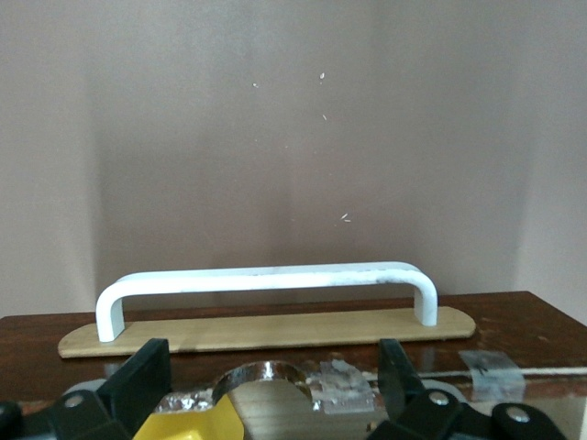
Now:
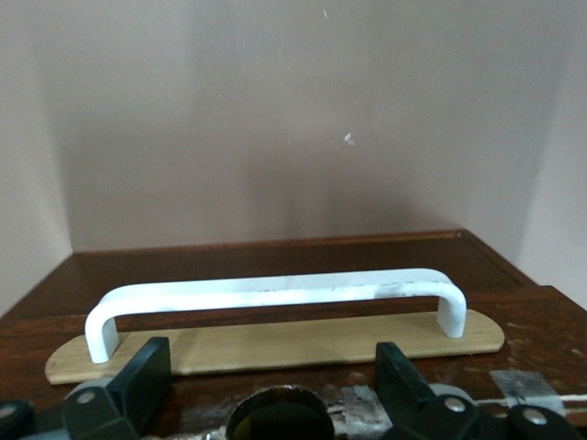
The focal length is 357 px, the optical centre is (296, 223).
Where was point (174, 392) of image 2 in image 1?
moved
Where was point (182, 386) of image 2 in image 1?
moved
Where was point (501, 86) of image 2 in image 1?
[478, 174]
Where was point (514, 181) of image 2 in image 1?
[497, 255]
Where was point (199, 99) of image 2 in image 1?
[217, 182]
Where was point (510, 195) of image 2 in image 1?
[494, 267]
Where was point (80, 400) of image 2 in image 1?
on the gripper
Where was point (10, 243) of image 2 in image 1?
[43, 301]
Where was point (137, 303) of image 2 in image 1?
moved
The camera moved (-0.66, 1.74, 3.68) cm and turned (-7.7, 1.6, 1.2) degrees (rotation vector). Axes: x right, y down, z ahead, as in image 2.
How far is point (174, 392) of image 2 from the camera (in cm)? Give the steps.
Same point in image 1: it moved, so can't triangulate
Depth ≈ 15.1 cm
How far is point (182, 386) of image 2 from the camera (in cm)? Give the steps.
Same point in image 1: it moved, so can't triangulate
Depth ≈ 15.4 cm
